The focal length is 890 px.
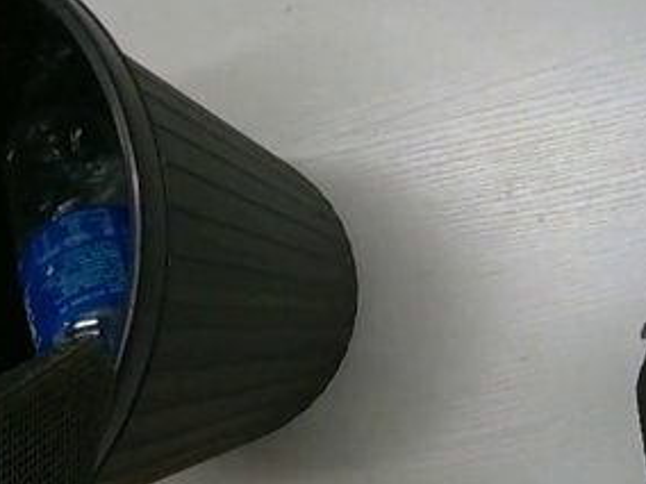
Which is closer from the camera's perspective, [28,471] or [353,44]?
[28,471]

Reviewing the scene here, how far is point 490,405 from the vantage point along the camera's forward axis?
499 millimetres

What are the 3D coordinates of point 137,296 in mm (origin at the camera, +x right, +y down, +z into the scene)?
(-56, 17, 280)

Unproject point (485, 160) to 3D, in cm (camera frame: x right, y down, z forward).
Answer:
(9.6, -4.8, 51.6)

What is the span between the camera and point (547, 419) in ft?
1.60

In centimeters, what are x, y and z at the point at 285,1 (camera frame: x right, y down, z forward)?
(-2.3, -15.4, 57.6)

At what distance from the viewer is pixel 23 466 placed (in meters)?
0.12

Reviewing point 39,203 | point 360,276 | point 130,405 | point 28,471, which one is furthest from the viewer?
point 360,276

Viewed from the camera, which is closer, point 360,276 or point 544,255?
point 544,255

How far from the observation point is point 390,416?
0.52m

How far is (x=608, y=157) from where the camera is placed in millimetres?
490

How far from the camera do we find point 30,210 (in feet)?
1.44

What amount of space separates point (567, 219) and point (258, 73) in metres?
0.22

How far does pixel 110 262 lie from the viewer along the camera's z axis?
0.39m

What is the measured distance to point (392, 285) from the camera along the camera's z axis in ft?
1.74

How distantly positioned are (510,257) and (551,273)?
0.083ft

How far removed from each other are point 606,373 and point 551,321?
42 millimetres

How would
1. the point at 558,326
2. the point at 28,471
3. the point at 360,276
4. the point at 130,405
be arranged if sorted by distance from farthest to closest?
the point at 360,276, the point at 558,326, the point at 130,405, the point at 28,471

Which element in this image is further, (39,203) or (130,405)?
(39,203)

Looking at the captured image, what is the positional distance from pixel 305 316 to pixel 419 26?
204mm

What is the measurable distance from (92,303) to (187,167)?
0.284 feet

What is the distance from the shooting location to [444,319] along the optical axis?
515 mm

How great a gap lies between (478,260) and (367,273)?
0.225 feet
